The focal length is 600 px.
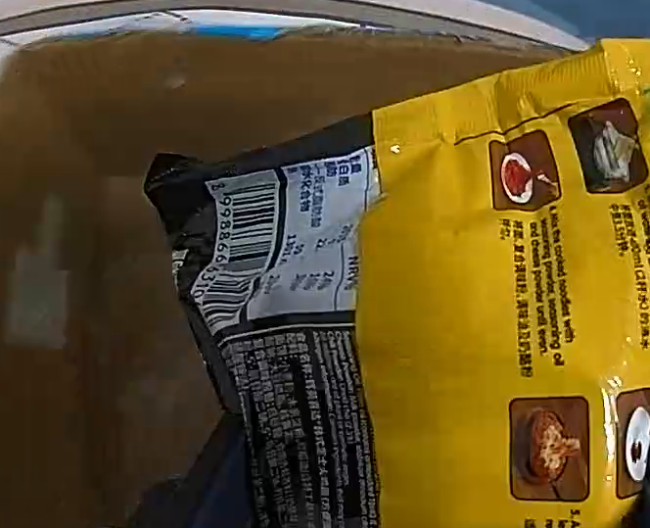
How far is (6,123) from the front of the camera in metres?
0.166

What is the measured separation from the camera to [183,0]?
29.4 centimetres

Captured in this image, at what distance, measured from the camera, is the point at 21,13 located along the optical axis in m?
0.299

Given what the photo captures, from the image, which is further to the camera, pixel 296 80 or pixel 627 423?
pixel 296 80

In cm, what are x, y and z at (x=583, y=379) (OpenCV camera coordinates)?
(3.7, 1.7, 8.1)

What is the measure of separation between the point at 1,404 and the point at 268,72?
0.130 metres

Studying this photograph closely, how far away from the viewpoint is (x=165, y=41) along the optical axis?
0.165 meters

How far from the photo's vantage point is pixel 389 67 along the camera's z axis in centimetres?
17.6

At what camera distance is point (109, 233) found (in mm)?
245

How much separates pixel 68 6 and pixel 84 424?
0.225m

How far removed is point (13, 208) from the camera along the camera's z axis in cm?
17.8

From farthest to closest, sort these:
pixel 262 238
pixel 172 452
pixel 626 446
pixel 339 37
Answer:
1. pixel 172 452
2. pixel 339 37
3. pixel 262 238
4. pixel 626 446

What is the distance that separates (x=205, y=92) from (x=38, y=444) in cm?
12.8

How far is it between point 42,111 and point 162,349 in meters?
0.103

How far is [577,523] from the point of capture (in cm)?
8.0

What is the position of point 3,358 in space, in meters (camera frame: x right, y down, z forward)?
(-0.100, 0.028, 0.166)

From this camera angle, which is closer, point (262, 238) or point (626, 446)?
point (626, 446)

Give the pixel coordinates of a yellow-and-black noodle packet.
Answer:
[481, 380]
